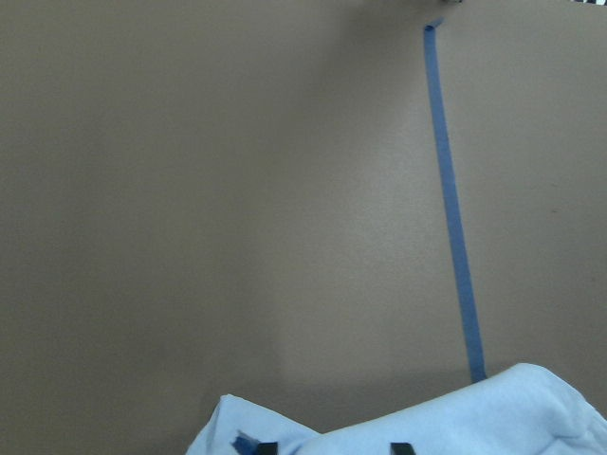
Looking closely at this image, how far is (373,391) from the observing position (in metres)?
0.237

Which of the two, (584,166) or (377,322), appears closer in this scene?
(377,322)

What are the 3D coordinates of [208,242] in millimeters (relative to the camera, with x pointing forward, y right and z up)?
(259, -56, -7)

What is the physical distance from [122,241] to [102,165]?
2.08 inches

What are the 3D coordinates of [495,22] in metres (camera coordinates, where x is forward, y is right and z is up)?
(0.369, 0.161, 0.175)

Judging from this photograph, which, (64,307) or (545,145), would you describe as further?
(545,145)

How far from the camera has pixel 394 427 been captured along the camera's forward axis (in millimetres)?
198

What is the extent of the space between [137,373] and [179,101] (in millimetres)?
174

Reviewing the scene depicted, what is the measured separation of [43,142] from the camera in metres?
0.270

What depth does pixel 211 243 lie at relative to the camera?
0.259 meters

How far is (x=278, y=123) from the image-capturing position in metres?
0.299

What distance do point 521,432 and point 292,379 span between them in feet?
0.382

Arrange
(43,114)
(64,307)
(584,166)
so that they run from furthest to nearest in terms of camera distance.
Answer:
(584,166), (43,114), (64,307)

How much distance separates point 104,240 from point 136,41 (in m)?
0.152

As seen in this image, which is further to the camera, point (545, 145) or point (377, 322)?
point (545, 145)

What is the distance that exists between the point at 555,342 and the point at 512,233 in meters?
0.071

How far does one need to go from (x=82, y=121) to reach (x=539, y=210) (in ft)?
1.002

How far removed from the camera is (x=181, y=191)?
0.269m

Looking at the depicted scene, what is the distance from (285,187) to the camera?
0.280 m

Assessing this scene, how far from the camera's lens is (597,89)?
0.355 m

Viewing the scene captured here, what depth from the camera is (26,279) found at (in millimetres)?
237

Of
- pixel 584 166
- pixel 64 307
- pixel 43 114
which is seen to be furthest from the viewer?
pixel 584 166

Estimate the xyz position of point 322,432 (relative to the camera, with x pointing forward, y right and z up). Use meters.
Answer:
(0.226, 0.010, -0.104)
